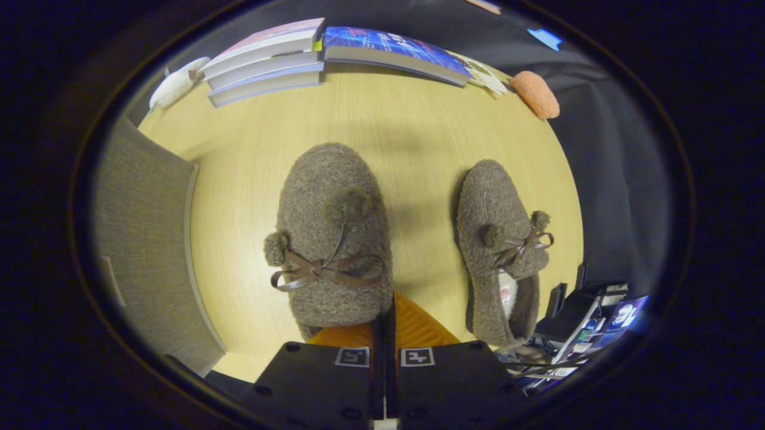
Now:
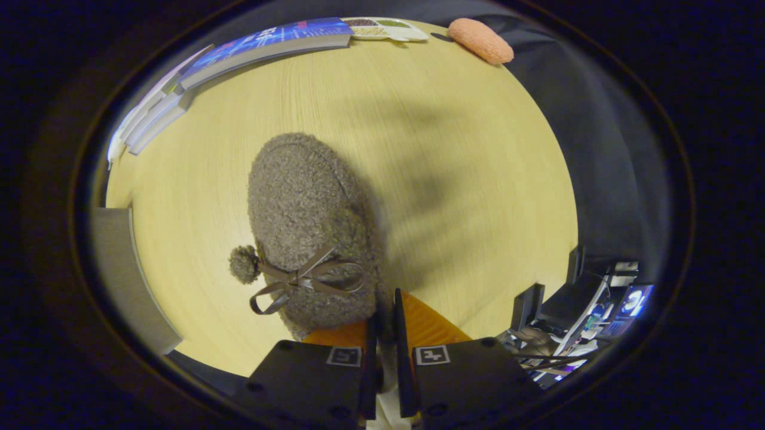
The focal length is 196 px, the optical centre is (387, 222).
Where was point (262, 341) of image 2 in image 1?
hidden
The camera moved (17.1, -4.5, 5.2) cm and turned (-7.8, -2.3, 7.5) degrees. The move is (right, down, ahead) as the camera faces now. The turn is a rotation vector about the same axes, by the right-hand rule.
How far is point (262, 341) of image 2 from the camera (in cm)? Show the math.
In image 1: hidden, so can't triangulate
Depth ≈ 13.9 cm
